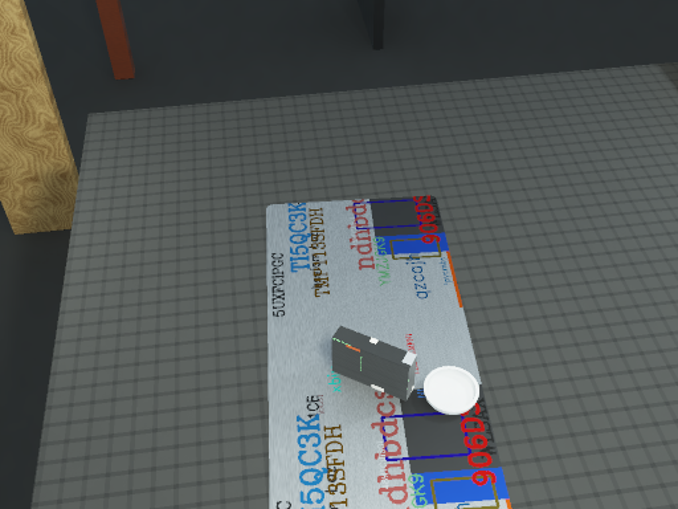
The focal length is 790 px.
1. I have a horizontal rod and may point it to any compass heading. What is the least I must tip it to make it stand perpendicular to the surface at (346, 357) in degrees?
0°.
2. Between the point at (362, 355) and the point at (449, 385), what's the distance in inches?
4.0 in.
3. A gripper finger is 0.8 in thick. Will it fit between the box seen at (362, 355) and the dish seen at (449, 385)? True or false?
False.
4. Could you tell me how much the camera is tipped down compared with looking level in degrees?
45°.
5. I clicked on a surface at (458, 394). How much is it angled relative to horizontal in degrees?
0°.
